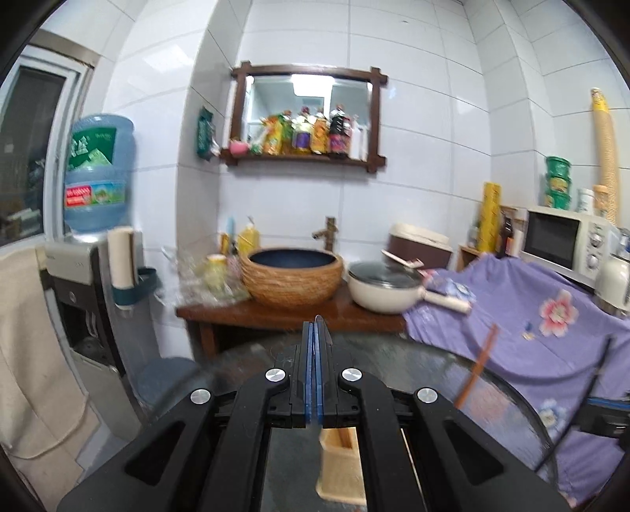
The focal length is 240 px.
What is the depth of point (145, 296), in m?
0.640
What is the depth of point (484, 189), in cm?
96.5
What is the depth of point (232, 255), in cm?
104.5
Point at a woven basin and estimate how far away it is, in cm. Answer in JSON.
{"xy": [291, 276], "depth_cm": 74.2}
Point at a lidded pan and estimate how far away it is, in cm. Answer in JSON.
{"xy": [388, 283], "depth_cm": 75.5}
